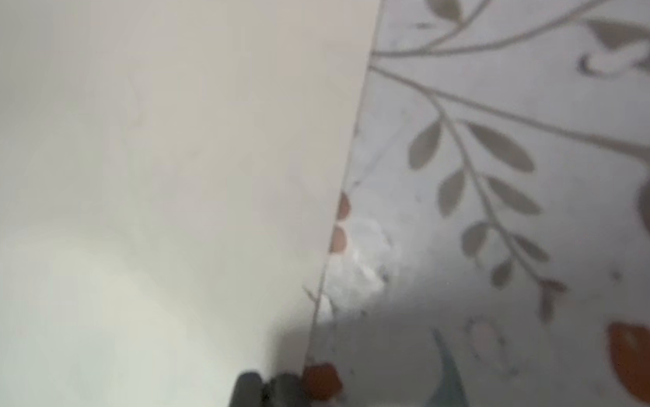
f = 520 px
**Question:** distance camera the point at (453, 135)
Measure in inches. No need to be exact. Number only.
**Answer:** 3

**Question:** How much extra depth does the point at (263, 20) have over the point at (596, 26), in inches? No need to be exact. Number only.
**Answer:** 1

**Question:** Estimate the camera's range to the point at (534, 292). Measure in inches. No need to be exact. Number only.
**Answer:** 3

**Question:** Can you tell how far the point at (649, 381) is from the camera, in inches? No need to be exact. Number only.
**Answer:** 3

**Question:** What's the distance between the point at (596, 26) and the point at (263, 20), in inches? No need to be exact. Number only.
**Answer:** 2

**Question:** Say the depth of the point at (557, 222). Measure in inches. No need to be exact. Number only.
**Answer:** 3

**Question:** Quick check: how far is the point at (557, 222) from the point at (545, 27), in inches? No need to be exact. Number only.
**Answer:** 1

